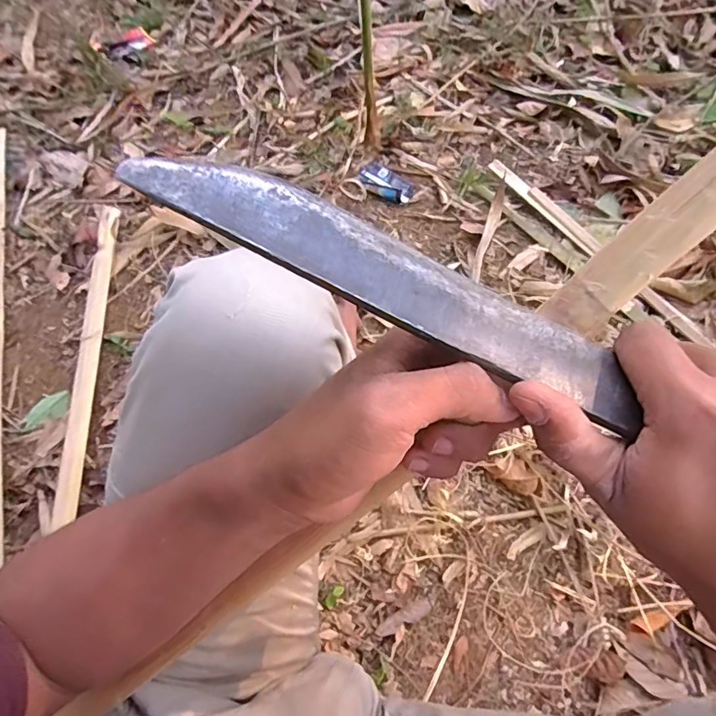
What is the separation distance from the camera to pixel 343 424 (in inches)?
6.95

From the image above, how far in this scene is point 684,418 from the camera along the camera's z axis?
177mm

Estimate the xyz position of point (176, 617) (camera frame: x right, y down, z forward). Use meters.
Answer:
(-0.099, 0.141, 0.271)

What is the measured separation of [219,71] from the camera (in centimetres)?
101.6

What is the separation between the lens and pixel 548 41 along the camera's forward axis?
1.047 metres

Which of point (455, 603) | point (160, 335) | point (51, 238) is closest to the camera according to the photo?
point (160, 335)

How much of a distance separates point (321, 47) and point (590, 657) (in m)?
1.145

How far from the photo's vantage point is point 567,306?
0.692ft

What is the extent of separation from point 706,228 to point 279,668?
0.393 metres

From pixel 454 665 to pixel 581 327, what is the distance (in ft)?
1.636

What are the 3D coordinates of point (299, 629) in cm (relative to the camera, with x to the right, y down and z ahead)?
(-4.6, 21.0, 38.6)

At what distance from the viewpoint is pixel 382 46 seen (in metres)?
1.018

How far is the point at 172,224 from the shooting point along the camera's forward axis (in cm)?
78.6

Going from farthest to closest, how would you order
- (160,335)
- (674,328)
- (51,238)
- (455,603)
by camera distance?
(51,238), (674,328), (455,603), (160,335)

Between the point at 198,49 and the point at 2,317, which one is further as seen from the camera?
the point at 198,49

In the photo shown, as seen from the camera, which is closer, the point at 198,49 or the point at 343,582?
the point at 343,582

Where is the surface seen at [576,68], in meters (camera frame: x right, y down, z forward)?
(0.446, -0.590, 1.020)

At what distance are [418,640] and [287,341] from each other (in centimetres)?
46.1

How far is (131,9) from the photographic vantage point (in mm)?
1089

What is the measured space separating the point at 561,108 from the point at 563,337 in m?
0.928

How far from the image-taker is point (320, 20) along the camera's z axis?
107.8 cm

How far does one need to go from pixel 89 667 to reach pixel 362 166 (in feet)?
2.589

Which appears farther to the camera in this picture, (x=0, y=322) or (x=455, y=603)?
(x=0, y=322)
